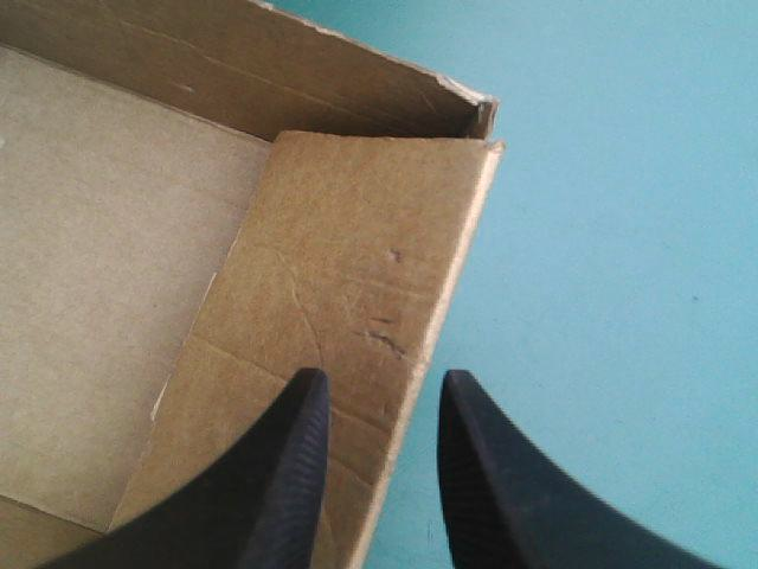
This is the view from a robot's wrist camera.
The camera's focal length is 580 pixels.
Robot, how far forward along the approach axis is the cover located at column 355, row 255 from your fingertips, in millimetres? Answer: 43
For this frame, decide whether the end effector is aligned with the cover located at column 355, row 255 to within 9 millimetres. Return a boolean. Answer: False
